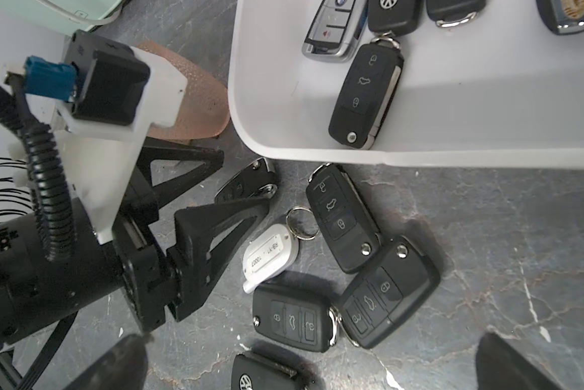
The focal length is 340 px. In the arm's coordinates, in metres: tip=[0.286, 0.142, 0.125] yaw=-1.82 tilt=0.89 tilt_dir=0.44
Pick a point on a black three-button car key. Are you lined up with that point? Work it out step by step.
Black three-button car key: pixel (293, 316)
Going straight down, the gripper lands at: (437, 284)
Error right in the picture ≈ -0.094 m
Error up in the picture ≈ -0.029 m
Picture right, in the arm's axes = (cos(yaw), sin(yaw)) = (cos(-1.82), sin(-1.82)) = (-0.247, -0.969)
Picture up, in the arm's axes = (-sin(yaw), cos(yaw)) = (0.969, -0.247)
Move = error right × picture right + error up × picture up = -0.094 × (-0.247, -0.969) + (-0.029) × (0.969, -0.247) = (-0.005, 0.098) m
New position = tip + move = (0.286, 0.142) + (-0.005, 0.098) = (0.281, 0.240) m
Length of the move = √((-0.005)² + 0.098²) = 0.098 m
Lined up (within 0.02 m)? 0.098 ≥ 0.02, so no
